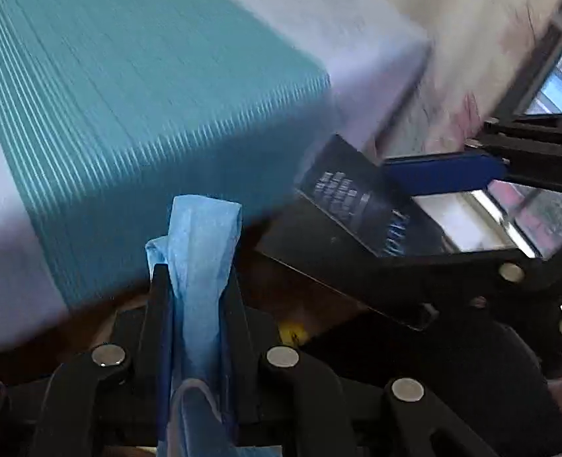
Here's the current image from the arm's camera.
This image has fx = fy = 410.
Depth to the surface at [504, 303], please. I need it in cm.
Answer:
11.0 centimeters
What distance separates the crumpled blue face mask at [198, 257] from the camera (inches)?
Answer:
4.2 inches
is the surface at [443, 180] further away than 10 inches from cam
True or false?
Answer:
false
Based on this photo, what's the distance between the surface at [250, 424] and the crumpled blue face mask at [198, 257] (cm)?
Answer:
5.0 centimeters
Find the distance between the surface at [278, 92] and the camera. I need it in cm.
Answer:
27.2 centimeters
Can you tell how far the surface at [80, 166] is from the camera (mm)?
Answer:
197 millimeters
